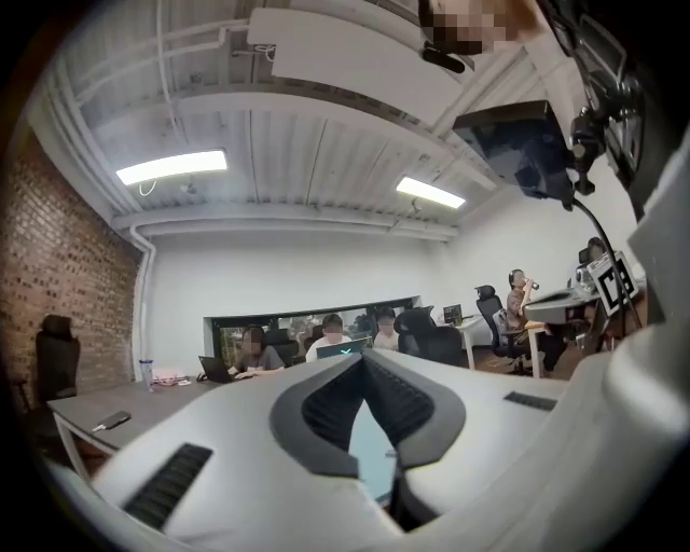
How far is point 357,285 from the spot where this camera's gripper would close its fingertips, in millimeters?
2445

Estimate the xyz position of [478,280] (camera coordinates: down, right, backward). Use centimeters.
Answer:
(14.3, 225.9, -247.6)

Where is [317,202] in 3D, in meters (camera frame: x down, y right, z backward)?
(-1.068, -0.506, -2.315)

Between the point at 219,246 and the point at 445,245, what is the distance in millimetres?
3965

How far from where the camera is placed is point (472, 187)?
2270 millimetres

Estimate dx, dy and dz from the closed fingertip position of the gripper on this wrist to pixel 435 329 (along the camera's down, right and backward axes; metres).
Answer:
(0.236, 0.421, -0.647)

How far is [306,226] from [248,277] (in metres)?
1.042

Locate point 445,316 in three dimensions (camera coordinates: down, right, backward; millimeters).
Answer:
(702, 1521, -2366)

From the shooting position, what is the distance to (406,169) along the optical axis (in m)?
1.933

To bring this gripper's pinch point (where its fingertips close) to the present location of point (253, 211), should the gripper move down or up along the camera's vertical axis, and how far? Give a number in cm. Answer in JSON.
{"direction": "up", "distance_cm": 73.9}

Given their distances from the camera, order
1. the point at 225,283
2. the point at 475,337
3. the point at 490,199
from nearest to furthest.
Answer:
1. the point at 225,283
2. the point at 490,199
3. the point at 475,337

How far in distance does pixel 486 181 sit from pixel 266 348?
11.334 feet

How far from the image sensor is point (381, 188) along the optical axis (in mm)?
2232

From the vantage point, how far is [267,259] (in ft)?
7.063

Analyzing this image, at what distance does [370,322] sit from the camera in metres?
2.689

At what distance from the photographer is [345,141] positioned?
1.473 metres

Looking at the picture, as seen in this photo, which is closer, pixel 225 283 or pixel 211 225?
pixel 211 225

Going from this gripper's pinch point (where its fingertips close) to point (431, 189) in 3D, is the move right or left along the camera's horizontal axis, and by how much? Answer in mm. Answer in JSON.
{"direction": "right", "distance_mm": 881}

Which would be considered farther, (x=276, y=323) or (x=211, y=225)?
(x=276, y=323)

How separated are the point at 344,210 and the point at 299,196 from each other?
69.0cm

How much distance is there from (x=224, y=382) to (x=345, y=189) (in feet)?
8.223

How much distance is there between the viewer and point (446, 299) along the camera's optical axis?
9.722ft

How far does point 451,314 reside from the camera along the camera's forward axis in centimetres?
229.6

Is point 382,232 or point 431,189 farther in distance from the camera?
point 382,232

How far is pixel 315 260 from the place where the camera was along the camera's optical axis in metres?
2.412

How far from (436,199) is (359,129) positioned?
3.903 feet

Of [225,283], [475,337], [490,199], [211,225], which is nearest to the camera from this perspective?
[211,225]
